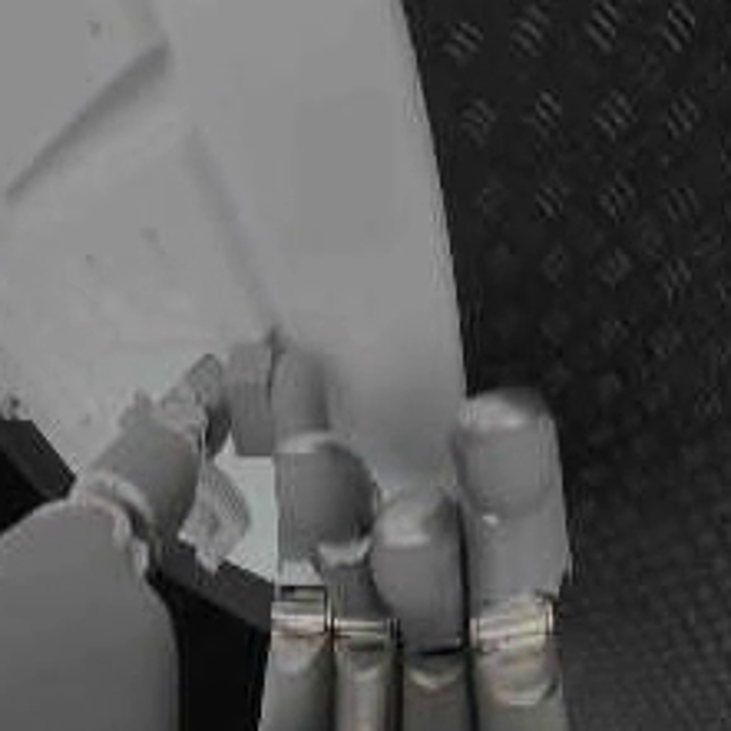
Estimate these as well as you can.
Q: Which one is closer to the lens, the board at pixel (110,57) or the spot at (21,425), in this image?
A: The board at pixel (110,57), by the look of it.
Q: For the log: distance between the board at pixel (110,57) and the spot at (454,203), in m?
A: About 0.078 m.
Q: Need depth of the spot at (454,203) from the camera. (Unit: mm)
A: It's roughly 94 mm from the lens.
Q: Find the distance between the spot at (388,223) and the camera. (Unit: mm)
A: The depth is 98 mm.
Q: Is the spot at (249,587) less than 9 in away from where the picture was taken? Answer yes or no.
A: no
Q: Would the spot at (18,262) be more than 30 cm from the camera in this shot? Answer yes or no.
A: no
